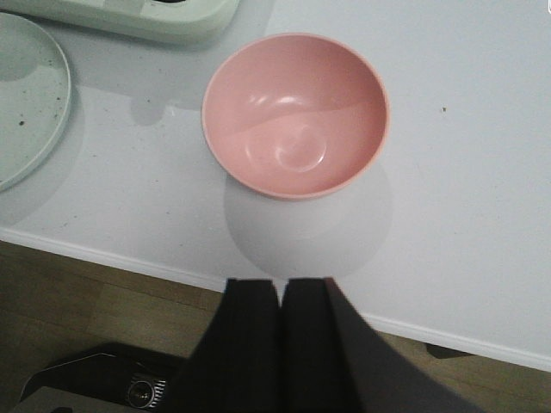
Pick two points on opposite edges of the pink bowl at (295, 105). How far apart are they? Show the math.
Physical size ≈ 13.3 cm
Edges: (202, 116), (387, 116)
Size in pixels = 387 - 202 = 185 px
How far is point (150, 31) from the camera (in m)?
0.346
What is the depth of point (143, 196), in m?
0.348
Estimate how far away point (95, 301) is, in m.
1.091
